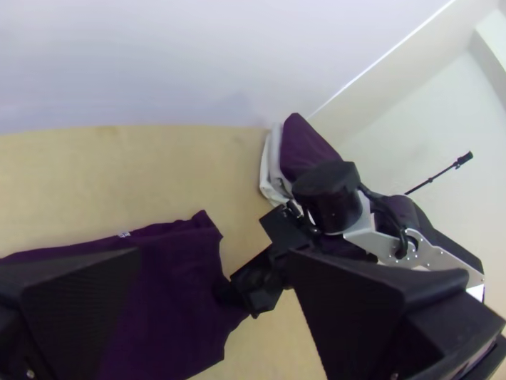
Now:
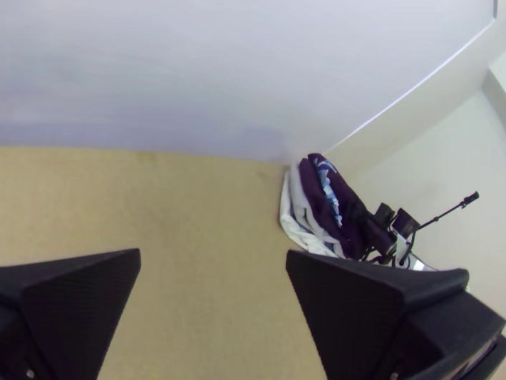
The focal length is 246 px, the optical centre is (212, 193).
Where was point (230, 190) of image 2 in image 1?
[202, 158]
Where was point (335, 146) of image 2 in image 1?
[318, 109]
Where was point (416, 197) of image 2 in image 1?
[408, 158]
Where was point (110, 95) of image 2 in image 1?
[66, 74]
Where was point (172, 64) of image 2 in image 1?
[127, 33]
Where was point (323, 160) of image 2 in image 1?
[303, 123]
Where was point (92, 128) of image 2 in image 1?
[54, 112]
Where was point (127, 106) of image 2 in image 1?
[87, 83]
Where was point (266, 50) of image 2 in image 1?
[229, 9]
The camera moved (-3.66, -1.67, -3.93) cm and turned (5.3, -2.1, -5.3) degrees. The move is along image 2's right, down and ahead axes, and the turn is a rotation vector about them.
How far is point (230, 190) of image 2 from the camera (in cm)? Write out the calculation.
Same point in image 1: (202, 158)
Lens distortion: small
Without the rotation = (202, 158) rotated by (-5.3, 2.1, 5.3) degrees = (213, 181)
Parallax in x = 213 − 230 = -17 px
Pixels from centre = 213 − 212 = 1 px
Depth = (focal length × move right − pixels from centre × move ahead) ÷ parallax = (246 × (-3.66) − 1 × (-3.93)) ÷ (-17) = (-900.36 − (-3.93)) ÷ (-17) = -896.43 ÷ (-17) = 52.7 cm
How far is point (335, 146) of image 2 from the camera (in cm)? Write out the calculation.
Same point in image 1: (318, 109)
Lens distortion: too large to triangulate
Depth by eye ≈ 105.6 cm
